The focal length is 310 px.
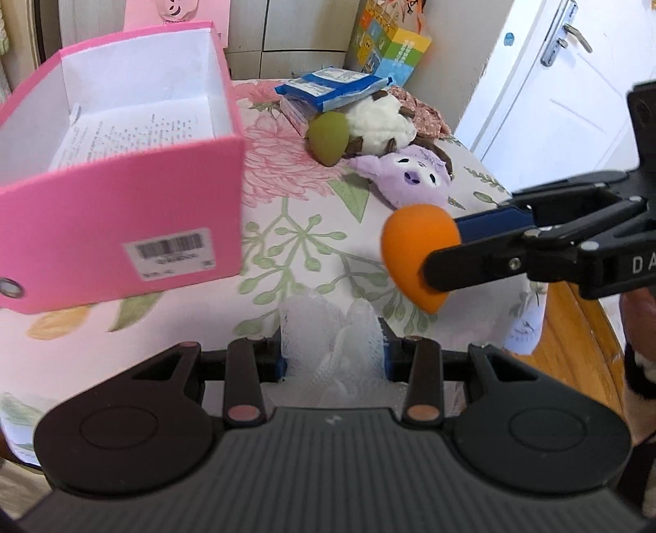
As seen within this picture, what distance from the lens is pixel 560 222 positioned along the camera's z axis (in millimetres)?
152

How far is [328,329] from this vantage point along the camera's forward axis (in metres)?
0.123

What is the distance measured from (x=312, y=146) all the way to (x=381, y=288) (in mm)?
160

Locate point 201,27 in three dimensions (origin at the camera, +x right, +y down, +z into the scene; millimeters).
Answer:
(-154, -268, 262)

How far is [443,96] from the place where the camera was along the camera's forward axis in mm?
687

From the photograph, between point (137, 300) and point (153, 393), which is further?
point (137, 300)

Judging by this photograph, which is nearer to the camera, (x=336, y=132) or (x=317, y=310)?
(x=317, y=310)

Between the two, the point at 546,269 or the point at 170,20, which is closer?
the point at 546,269

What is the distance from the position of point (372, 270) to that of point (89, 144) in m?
0.340

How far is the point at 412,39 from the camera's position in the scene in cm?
63.2

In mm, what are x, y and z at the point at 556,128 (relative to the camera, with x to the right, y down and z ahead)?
(731, -408, 734)

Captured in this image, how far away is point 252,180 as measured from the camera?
0.270 m

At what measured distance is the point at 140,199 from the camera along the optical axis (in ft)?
0.396

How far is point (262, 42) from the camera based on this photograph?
87.5cm

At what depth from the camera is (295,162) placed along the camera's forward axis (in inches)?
11.70

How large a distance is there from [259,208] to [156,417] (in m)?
0.212

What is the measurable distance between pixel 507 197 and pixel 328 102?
10.44 inches
